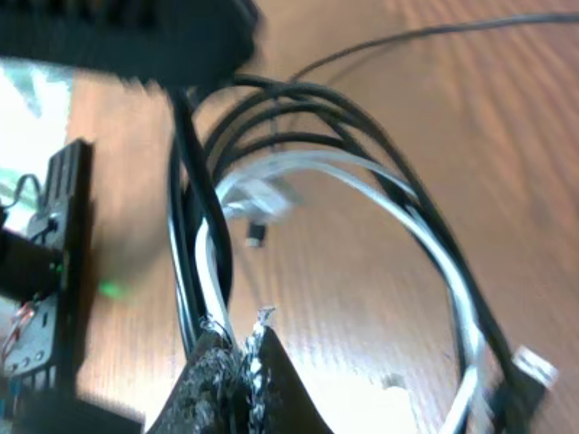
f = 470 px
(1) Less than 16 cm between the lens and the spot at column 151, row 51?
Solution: yep
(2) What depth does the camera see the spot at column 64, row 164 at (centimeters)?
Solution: 56.5 cm
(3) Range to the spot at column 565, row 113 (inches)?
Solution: 12.3 in
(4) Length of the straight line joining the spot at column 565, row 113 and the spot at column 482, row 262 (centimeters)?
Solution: 11.0 cm
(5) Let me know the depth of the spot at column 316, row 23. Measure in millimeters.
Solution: 477 mm
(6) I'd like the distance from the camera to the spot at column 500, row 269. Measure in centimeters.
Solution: 28.7 cm
